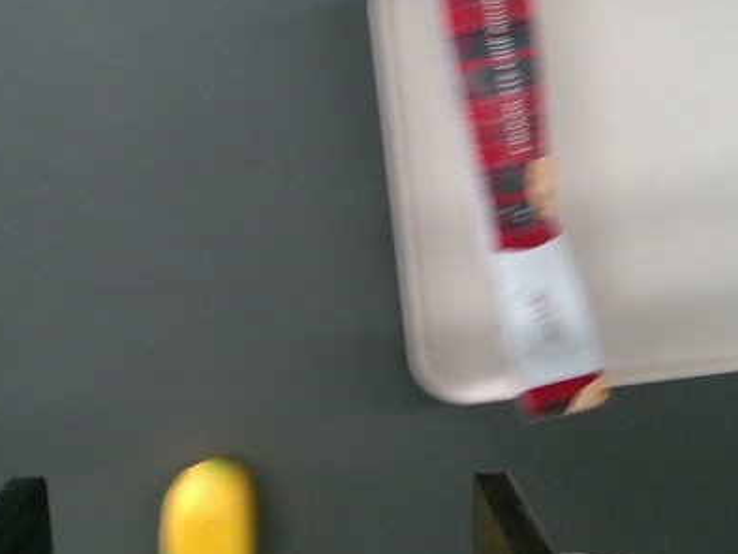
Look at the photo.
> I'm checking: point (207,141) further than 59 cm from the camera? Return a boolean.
false
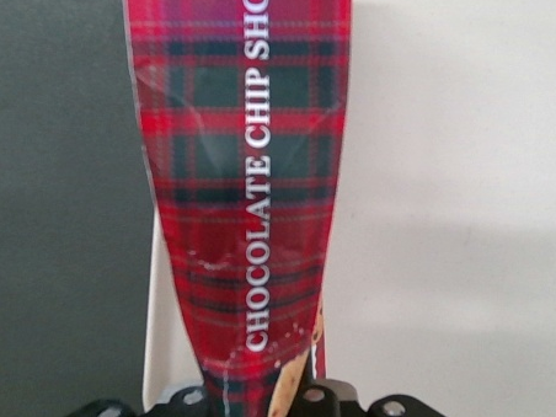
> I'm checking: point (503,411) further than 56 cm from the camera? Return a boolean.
false
